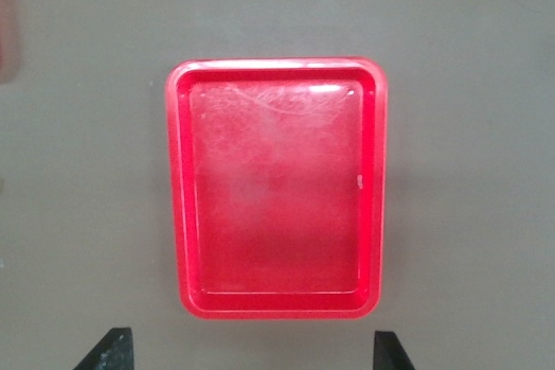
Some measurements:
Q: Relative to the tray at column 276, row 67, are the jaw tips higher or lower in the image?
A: Lower
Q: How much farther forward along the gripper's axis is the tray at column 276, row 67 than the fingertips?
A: 35.1cm
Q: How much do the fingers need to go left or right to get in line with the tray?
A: Right: 0.5cm
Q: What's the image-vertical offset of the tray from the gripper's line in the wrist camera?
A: Up: 16.8cm
